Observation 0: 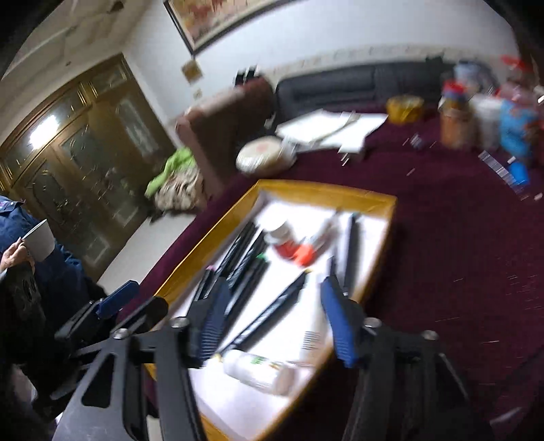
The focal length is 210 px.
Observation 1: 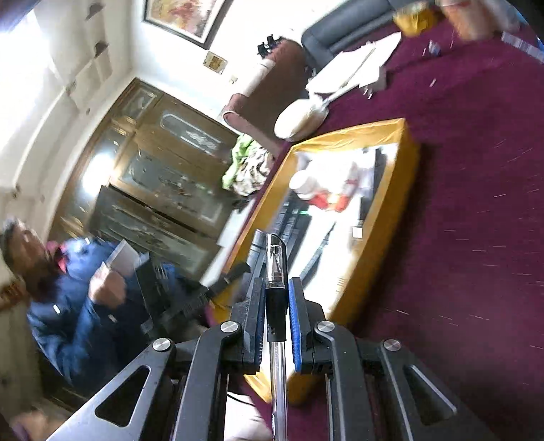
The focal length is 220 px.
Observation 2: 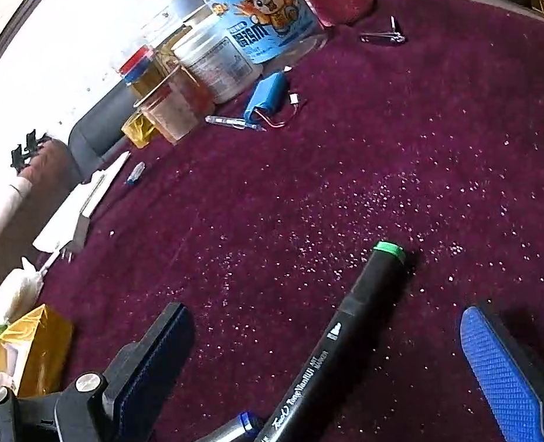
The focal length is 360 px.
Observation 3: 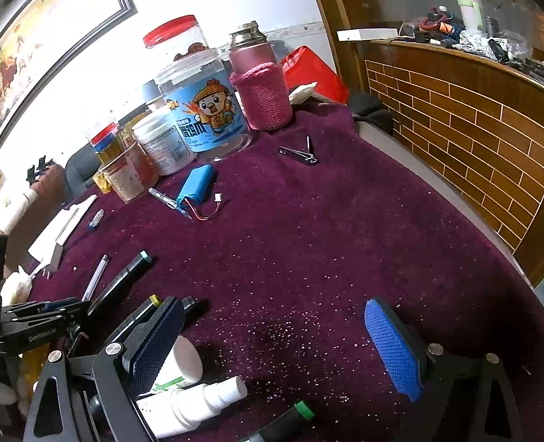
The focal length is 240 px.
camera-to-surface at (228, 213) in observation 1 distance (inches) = 129.1
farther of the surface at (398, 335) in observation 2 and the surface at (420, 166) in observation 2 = surface at (420, 166) in observation 2
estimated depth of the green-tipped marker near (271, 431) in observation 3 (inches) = 3.2
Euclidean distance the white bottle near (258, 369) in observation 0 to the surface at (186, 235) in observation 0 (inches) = 12.7
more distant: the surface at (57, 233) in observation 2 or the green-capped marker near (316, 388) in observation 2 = surface at (57, 233) in observation 2
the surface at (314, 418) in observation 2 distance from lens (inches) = 5.0
